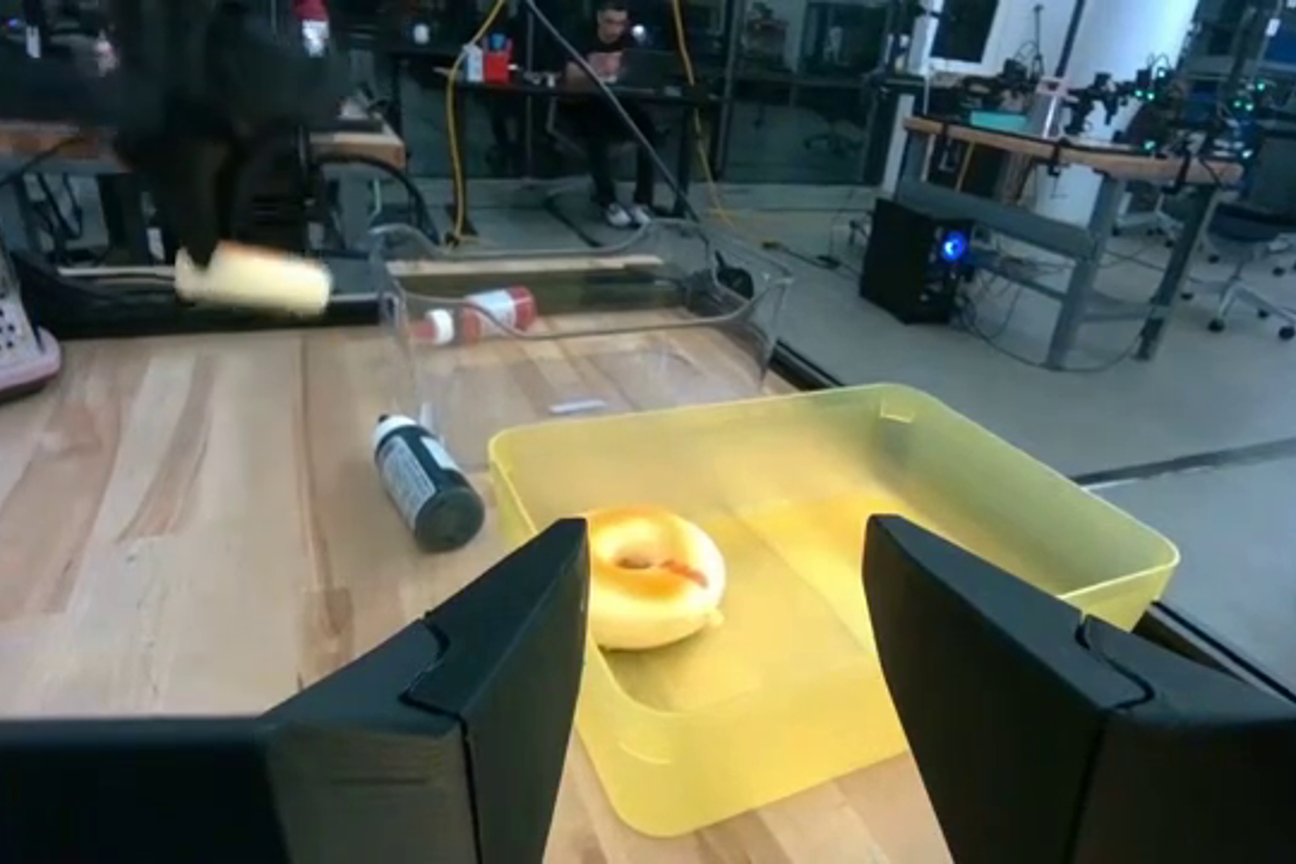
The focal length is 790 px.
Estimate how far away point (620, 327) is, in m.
0.701
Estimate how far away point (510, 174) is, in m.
4.303
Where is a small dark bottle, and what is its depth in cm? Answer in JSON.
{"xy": [430, 493], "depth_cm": 37.5}
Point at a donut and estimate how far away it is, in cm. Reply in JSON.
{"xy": [656, 560], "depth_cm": 35.7}
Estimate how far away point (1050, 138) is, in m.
3.010
